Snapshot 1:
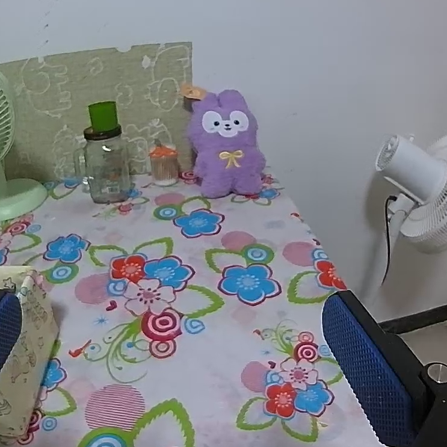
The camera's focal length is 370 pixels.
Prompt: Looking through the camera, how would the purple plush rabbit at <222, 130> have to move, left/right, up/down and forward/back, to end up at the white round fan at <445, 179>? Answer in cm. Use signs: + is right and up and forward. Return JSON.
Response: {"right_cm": 48.8, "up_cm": -9.0, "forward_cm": -6.4}

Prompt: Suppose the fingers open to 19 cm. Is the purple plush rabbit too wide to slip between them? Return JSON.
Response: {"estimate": false}

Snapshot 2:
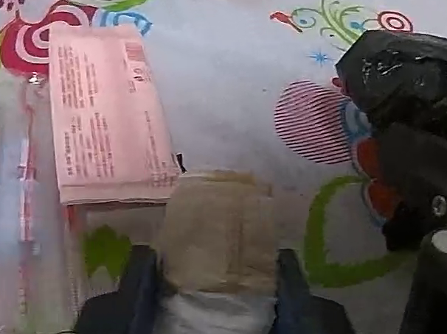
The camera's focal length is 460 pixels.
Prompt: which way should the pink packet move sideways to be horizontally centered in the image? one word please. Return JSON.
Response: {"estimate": "right"}

